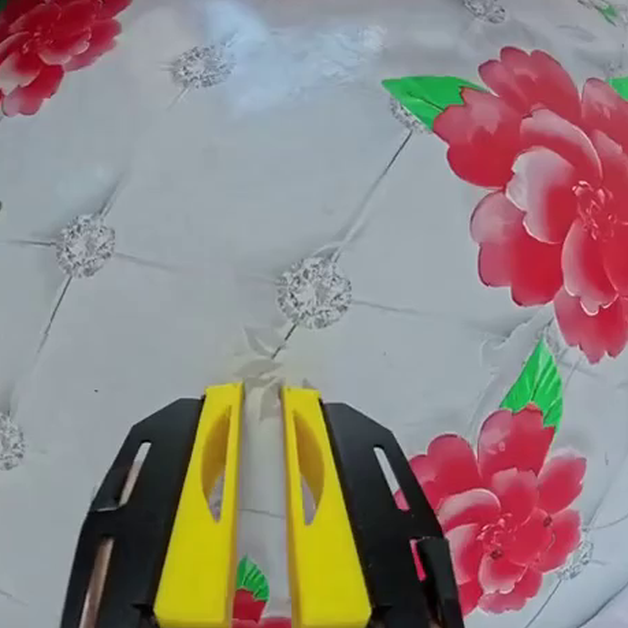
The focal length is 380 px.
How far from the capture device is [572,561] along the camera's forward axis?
19.9 cm

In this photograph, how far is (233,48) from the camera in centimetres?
21.2

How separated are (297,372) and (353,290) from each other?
0.169ft

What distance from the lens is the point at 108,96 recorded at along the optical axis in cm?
20.3

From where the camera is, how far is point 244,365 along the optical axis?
0.636 feet

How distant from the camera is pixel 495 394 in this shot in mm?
205

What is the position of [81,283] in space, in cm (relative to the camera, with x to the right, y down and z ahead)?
(-12.8, -2.1, 19.1)

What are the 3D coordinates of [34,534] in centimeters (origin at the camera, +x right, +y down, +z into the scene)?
(-17.7, 13.2, 17.3)

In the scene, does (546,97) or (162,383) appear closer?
(162,383)

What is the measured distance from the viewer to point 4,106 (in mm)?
197

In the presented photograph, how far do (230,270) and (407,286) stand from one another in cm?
9.3

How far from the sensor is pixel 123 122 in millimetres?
202

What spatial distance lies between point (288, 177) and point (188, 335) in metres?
0.10

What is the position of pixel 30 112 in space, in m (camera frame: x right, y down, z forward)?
(-0.180, -0.145, 0.198)

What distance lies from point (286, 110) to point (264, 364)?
14.5 cm

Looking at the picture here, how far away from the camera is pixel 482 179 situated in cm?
21.4

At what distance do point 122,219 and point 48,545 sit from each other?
20.6 cm

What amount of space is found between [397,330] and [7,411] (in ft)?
0.77

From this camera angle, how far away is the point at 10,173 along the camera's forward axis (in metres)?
0.19
